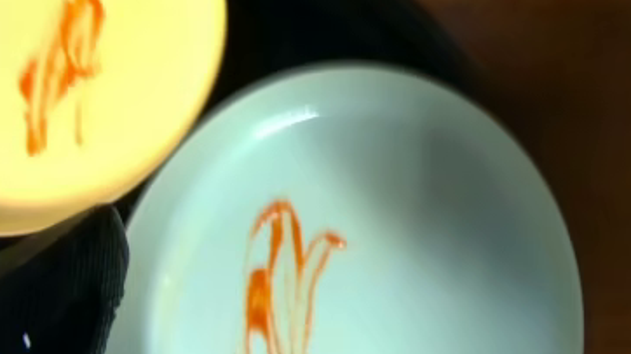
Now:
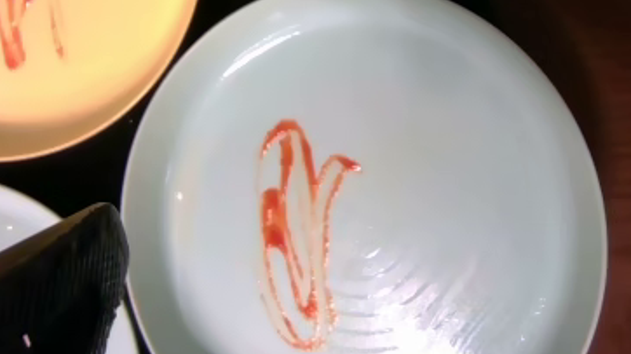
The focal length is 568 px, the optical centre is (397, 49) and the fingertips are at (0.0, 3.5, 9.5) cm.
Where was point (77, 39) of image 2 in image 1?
[96, 129]
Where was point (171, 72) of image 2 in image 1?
[177, 153]
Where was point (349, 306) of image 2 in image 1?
out of view
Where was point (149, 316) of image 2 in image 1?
out of view
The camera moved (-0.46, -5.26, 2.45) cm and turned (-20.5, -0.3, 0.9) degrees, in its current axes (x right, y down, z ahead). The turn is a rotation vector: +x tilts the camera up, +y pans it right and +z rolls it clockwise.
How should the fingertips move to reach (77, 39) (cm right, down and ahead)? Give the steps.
In image 1: (96, 129)
Lens distortion: small
Corrected for the turn = (96, 129) rotated by (20.5, 0.3, -0.9) degrees = (96, -72)
Disparity in y = -72 - 39 = -111 px
Pixels from centre = -72 - 49 = -121 px
Depth = (focal length * move down - pixels from centre * move ahead) / disparity = (568 * (-5.26) - (-121) * 2.45) / (-111) = (-2987.68 - (-296.45)) / (-111) = -2691.23 / (-111) = 24.2 cm
Right of the camera: about -13.8 cm
Down from the camera: about -0.5 cm
From the fingertips = (right, down, depth) - fingertips = (-13.8, -0.5, 24.2) - (0.0, 3.5, 9.5) = (-13.8, -4.0, 14.7) cm
Between the fingers? no
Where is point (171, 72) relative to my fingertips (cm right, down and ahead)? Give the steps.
In image 1: (177, 153)
Lens distortion: small
Corrected for the turn = (177, 153) rotated by (20.5, 0.3, -0.9) degrees = (181, -49)
Disparity in y = -49 - 72 = -121 px
Pixels from centre = -49 - 49 = -98 px
Depth = (focal length * move down - pixels from centre * move ahead) / disparity = (568 * (-5.26) - (-98) * 2.45) / (-121) = (-2987.68 - (-240.1)) / (-121) = -2747.58 / (-121) = 22.7 cm
Right of the camera = (x - centre x) * depth / focal length = (171 - 397) * 22.7 / 568 = -9.0 cm
Down from the camera = (y - centre y) * depth / focal length = (72 - 49) * 22.7 / 568 = 0.9 cm
From the fingertips = (right, down, depth) - fingertips = (-9.0, 0.9, 22.7) - (0.0, 3.5, 9.5) = (-9.0, -2.6, 13.2) cm
Between the fingers? no
